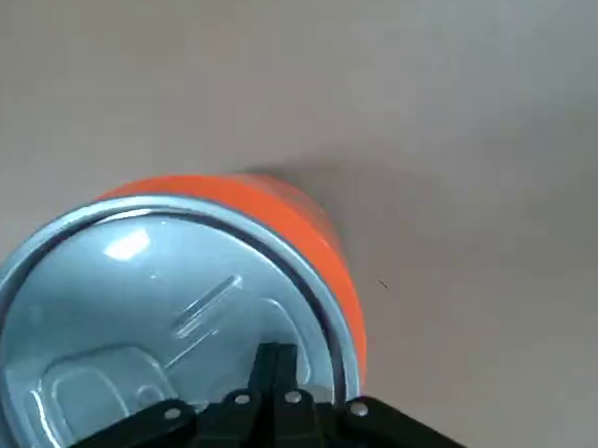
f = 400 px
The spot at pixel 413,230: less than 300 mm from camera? nope
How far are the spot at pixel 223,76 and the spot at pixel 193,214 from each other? 244 mm
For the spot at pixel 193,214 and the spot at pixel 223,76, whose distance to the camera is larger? the spot at pixel 223,76
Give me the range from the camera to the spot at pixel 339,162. 356 mm
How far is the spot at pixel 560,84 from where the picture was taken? 337 mm
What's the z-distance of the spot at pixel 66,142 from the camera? 369 mm
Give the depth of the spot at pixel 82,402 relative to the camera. 157 mm
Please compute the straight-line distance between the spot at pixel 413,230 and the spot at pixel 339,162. 91 mm
